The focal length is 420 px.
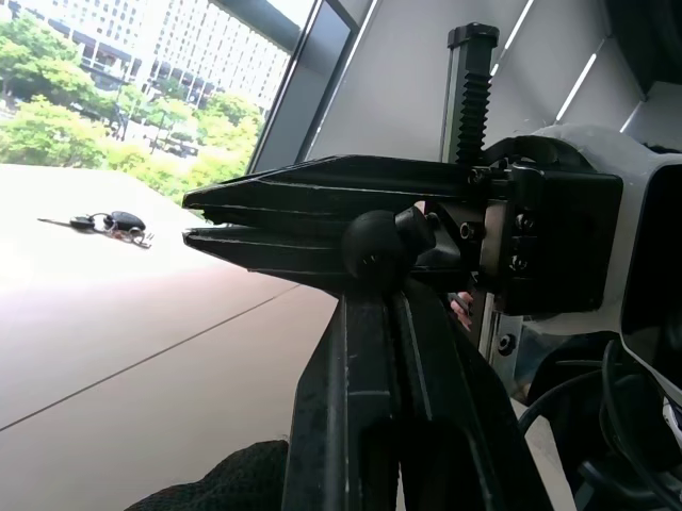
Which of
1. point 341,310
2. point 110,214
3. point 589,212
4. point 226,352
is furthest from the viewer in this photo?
point 110,214

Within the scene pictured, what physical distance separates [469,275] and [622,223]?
0.041 meters

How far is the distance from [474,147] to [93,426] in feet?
0.860

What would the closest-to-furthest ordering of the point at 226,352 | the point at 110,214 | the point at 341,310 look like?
the point at 341,310
the point at 226,352
the point at 110,214

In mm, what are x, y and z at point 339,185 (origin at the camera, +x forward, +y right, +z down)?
(100, 0, -20)

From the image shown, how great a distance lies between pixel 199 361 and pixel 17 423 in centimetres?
13.2

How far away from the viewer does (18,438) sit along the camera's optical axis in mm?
229

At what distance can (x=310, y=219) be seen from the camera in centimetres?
9.9

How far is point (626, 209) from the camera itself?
0.352 feet

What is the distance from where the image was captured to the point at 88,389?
0.277m

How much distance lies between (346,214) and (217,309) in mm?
367

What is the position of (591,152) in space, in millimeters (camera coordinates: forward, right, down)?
(118, 72, -33)

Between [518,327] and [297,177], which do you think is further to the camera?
[518,327]

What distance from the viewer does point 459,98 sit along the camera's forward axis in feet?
0.432

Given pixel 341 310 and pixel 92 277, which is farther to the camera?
pixel 92 277

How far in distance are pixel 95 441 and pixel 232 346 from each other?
15.4cm

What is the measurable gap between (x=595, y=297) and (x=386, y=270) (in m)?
0.065

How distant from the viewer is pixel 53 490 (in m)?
0.214

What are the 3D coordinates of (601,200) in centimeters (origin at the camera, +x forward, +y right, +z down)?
(10.7, 6.8, -1.8)

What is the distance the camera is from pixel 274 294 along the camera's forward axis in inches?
21.08

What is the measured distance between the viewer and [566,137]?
124mm

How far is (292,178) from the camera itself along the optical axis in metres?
0.097

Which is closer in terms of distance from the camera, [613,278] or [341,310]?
[341,310]
